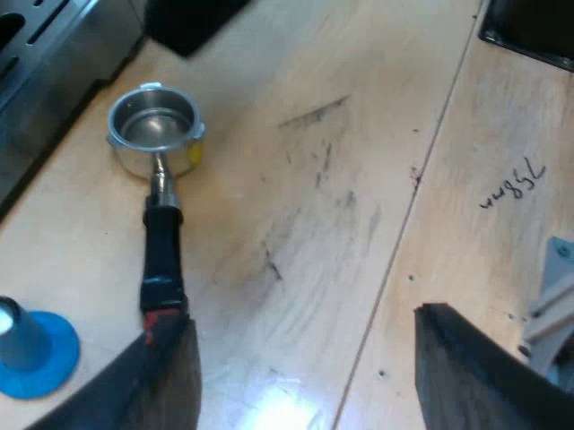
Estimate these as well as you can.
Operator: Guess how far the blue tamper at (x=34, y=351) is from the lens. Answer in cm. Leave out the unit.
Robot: 28.4
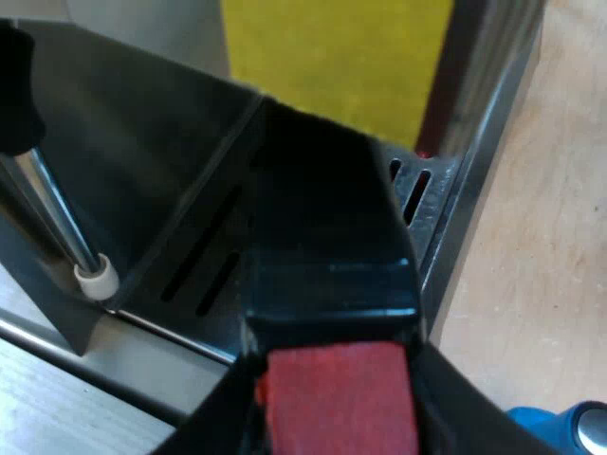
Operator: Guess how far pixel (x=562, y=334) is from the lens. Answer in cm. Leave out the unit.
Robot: 30.3
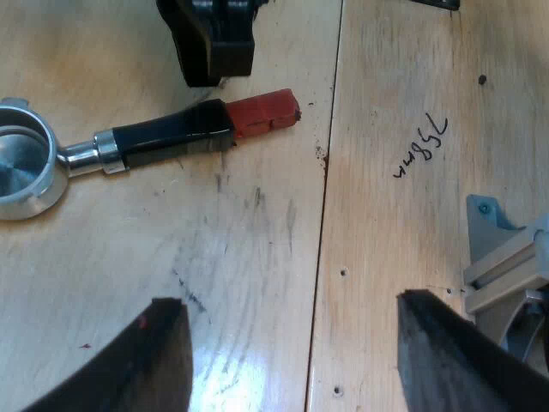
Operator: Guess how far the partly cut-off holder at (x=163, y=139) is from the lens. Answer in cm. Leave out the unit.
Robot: 31.6
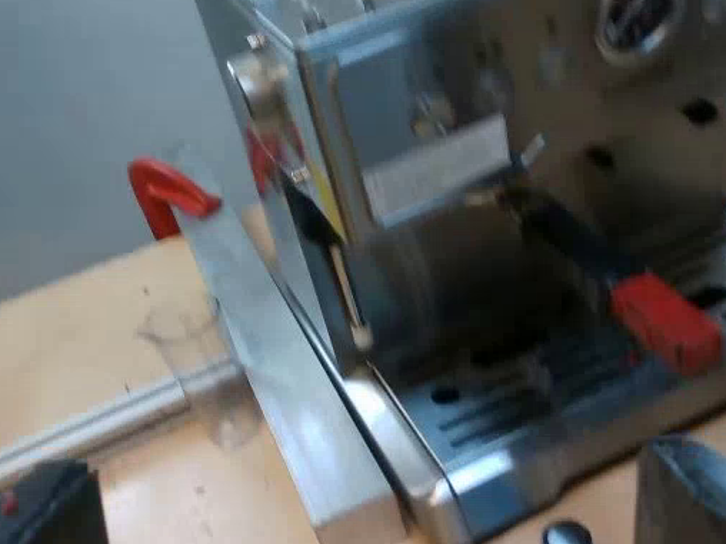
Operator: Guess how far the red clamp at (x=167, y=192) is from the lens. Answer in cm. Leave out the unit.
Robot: 81.7
